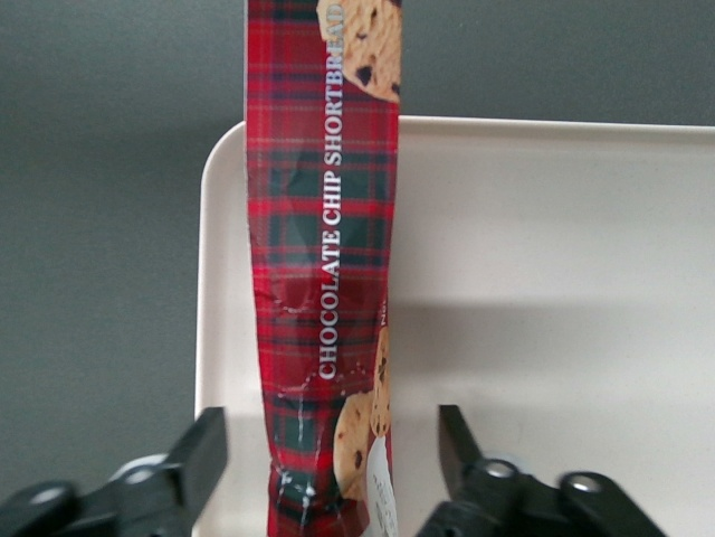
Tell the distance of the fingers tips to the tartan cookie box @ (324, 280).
70 millimetres

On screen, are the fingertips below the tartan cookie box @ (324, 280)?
yes

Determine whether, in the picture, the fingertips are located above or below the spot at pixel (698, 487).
above

